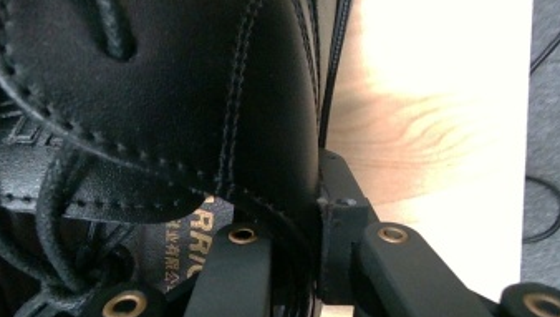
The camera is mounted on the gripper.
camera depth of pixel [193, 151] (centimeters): 6.6
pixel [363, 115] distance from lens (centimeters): 18.0
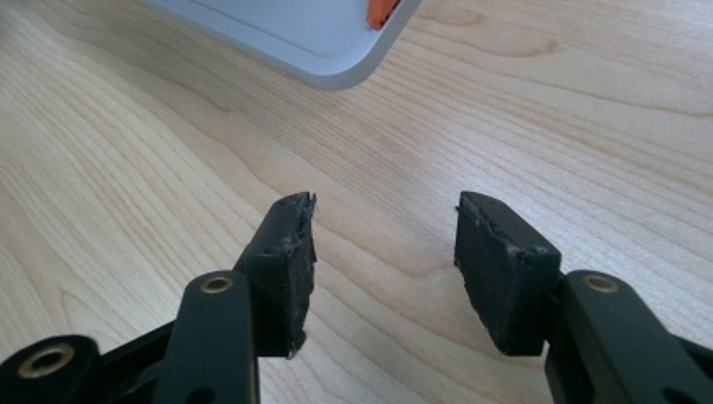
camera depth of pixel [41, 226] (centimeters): 20.9
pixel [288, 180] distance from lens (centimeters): 16.5
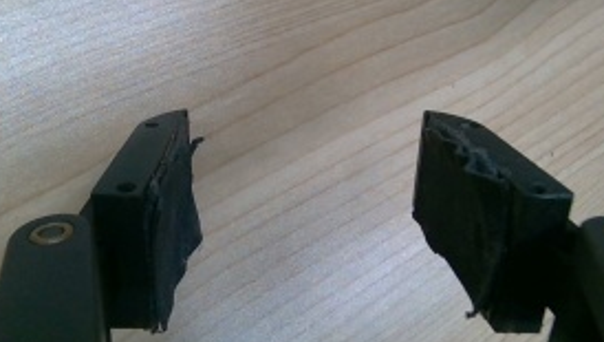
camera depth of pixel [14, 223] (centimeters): 9.8
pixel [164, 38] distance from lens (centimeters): 11.1
